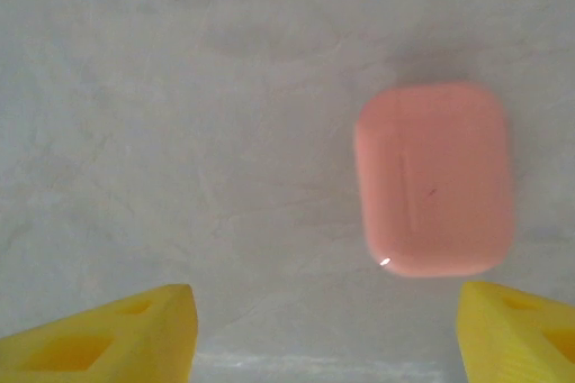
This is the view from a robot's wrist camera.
The real-world width of the salmon rounded plastic case is close to 4.5 cm.
